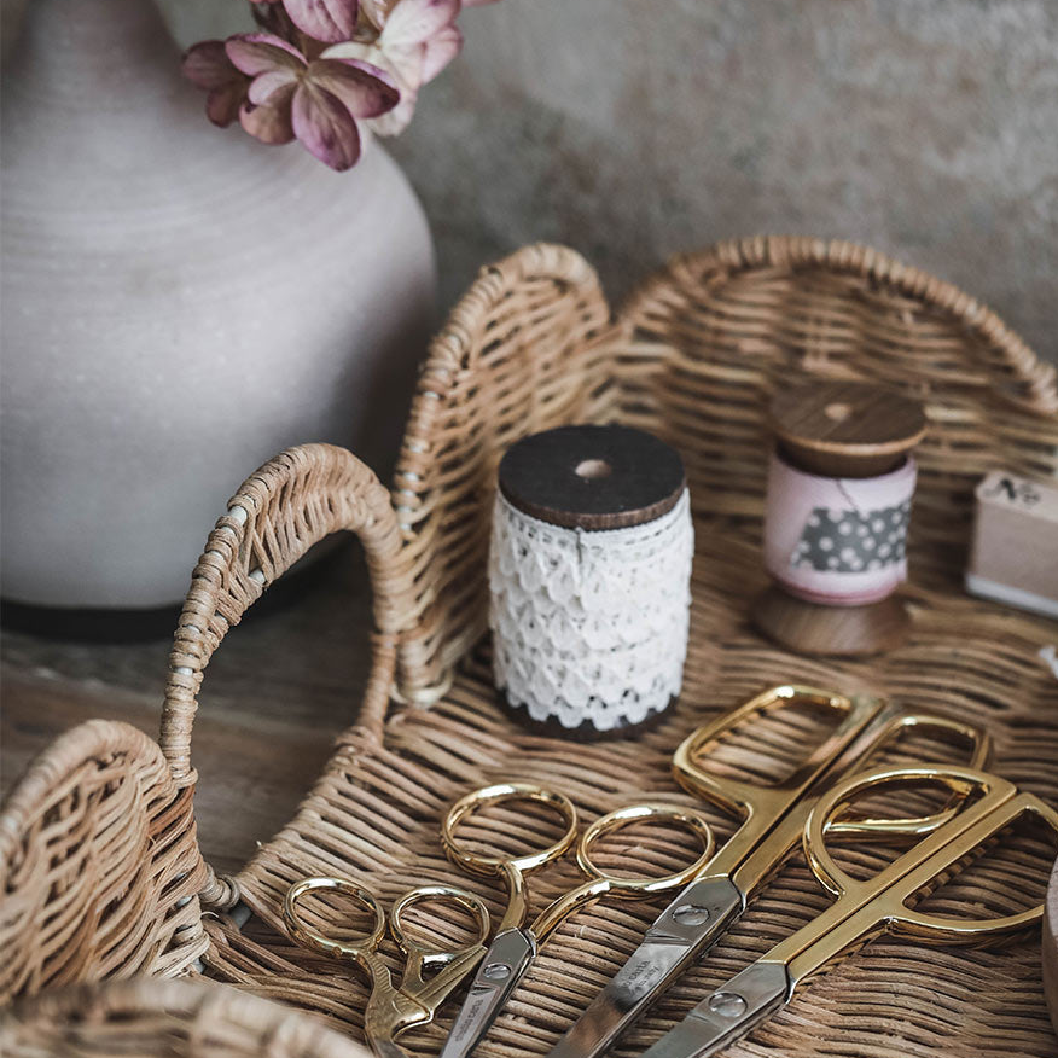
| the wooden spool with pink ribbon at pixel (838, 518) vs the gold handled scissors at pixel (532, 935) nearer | the gold handled scissors |
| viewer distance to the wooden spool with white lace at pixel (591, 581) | 59.6 cm |
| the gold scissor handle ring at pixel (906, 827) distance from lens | 57.2 cm |
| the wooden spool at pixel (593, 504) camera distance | 59.3 cm |
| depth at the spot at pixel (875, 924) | 54.3 cm |
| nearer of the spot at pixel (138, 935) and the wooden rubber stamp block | the spot at pixel (138, 935) |
